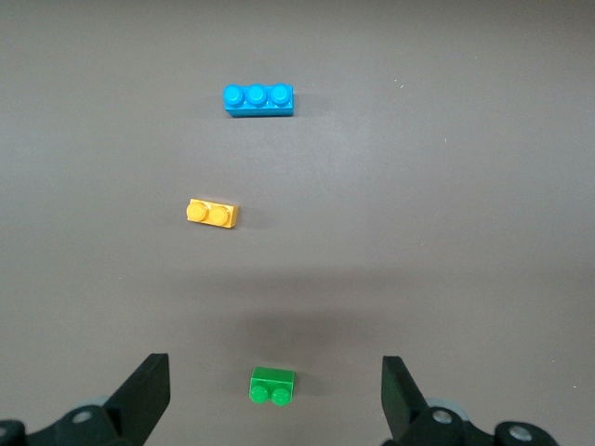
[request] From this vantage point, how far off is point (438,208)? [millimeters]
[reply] 539
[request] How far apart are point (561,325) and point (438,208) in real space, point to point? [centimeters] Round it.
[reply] 27
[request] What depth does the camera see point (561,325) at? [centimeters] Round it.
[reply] 55
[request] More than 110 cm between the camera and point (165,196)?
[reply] Nope
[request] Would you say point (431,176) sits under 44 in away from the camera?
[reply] Yep
